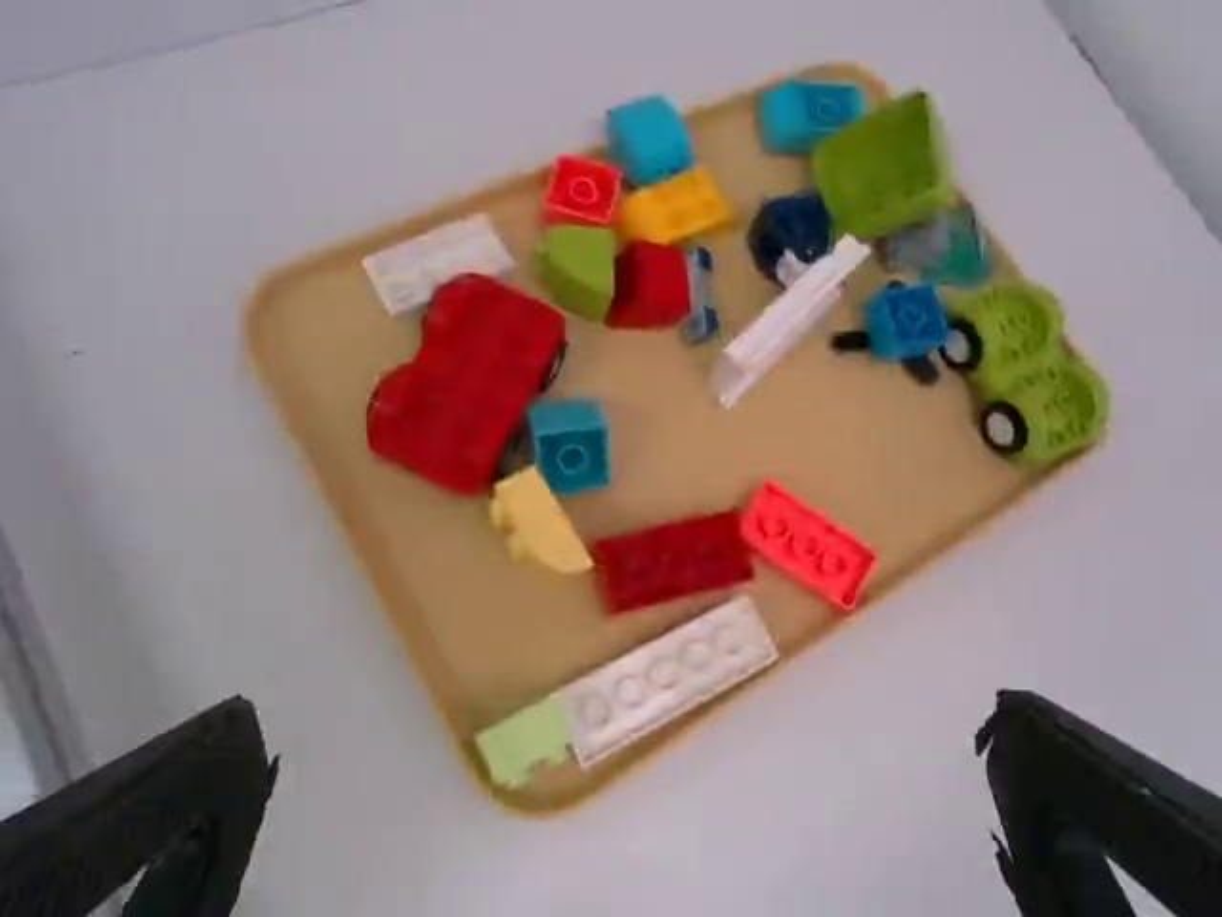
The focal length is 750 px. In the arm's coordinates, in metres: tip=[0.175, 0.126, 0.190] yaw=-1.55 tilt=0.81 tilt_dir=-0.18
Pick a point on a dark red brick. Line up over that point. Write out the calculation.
Dark red brick: pixel (673, 562)
Spot straight below the gripper: (523, 727)
Gap right in the image ≈ 0.061 m
Gap up in the image ≈ 0.066 m
Image right, in the arm's axes = (cos(yaw), sin(yaw)) = (cos(-1.55), sin(-1.55)) = (0.021, -1.000)
Image up, in the arm's axes = (-sin(yaw), cos(yaw)) = (1.000, 0.021)
Move = gap right · image right + gap up · image up = 0.061 · (0.021, -1.000) + 0.066 · (1.000, 0.021) = (0.067, -0.060) m
Target = tip + move = (0.175, 0.126) + (0.067, -0.060) = (0.242, 0.066) m
Distance to move = √(0.067² + (-0.060)²) = 0.090 m
Lined up before the move (within 0.02 m)? 0.090 ≥ 0.02, so no
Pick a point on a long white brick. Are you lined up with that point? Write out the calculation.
Long white brick: pixel (669, 679)
Spot straight below the gripper: (523, 727)
Gap right in the image ≈ 0.062 m
Gap up in the image ≈ 0.019 m
Image right, in the arm's axes = (cos(yaw), sin(yaw)) = (cos(-1.55), sin(-1.55)) = (0.021, -1.000)
Image up, in the arm's axes = (-sin(yaw), cos(yaw)) = (1.000, 0.021)
Move = gap right · image right + gap up · image up = 0.062 · (0.021, -1.000) + 0.019 · (1.000, 0.021) = (0.020, -0.062) m
Target = tip + move = (0.175, 0.126) + (0.020, -0.062) = (0.195, 0.064) m
Distance to move = √(0.020² + (-0.062)²) = 0.065 m
Lined up (within 0.02 m)? 0.065 ≥ 0.02, so no
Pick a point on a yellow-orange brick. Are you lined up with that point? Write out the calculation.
Yellow-orange brick: pixel (674, 207)
Spot straight below the gripper: (523, 727)
Gap right in the image ≈ 0.067 m
Gap up in the image ≈ 0.245 m
Image right, in the arm's axes = (cos(yaw), sin(yaw)) = (cos(-1.55), sin(-1.55)) = (0.021, -1.000)
Image up, in the arm's axes = (-sin(yaw), cos(yaw)) = (1.000, 0.021)
Move = gap right · image right + gap up · image up = 0.067 · (0.021, -1.000) + 0.245 · (1.000, 0.021) = (0.246, -0.062) m
Target = tip + move = (0.175, 0.126) + (0.246, -0.062) = (0.421, 0.064) m
Distance to move = √(0.246² + (-0.062)²) = 0.254 m
Lined up (within 0.02 m)? 0.254 ≥ 0.02, so no
